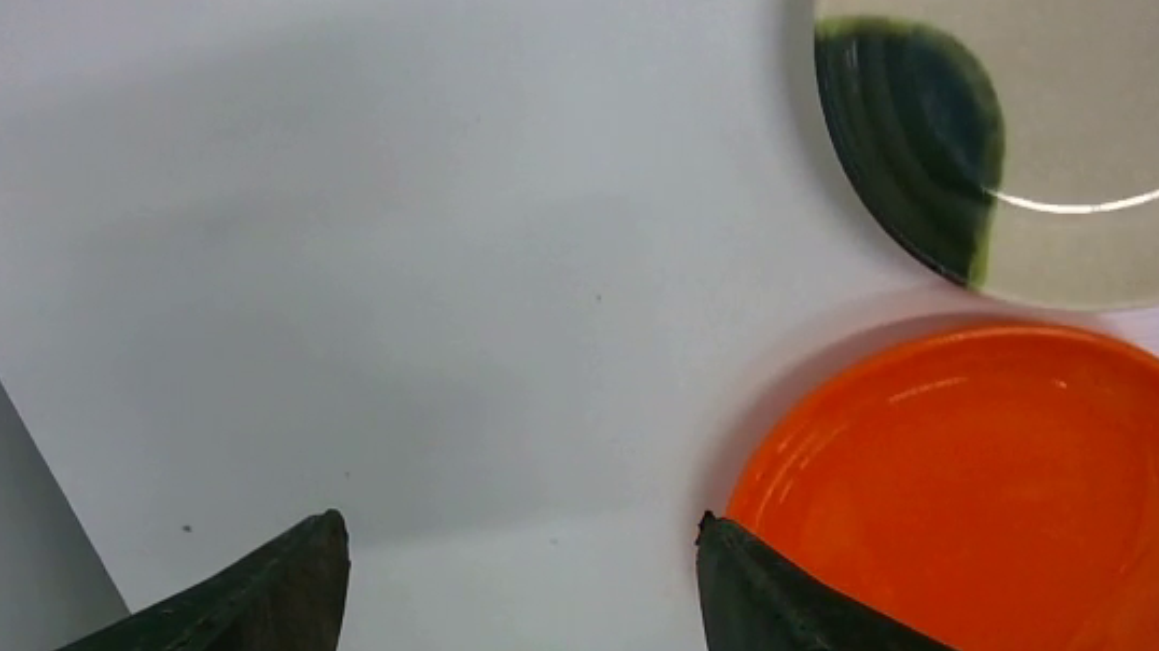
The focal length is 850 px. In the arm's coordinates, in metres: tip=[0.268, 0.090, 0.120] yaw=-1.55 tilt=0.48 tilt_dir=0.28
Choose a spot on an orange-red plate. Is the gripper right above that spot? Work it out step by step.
Orange-red plate: at (1002, 505)
Where the gripper would land: (585, 342)
Gap right in the image ≈ 0.129 m
Gap up in the image ≈ -0.049 m
Image right, in the arm's axes = (cos(yaw), sin(yaw)) = (cos(-1.55), sin(-1.55)) = (0.021, -1.000)
Image up, in the arm's axes = (-sin(yaw), cos(yaw)) = (1.000, 0.021)
Move = gap right × image right + gap up × image up = 0.129 × (0.021, -1.000) + (-0.049) × (1.000, 0.021) = (-0.046, -0.130) m
New position = tip + move = (0.268, 0.090) + (-0.046, -0.130) = (0.222, -0.040) m
Length of the move = √((-0.046)² + (-0.130)²) = 0.138 m
Lined up (within 0.02 m)? 0.138 ≥ 0.02, so no
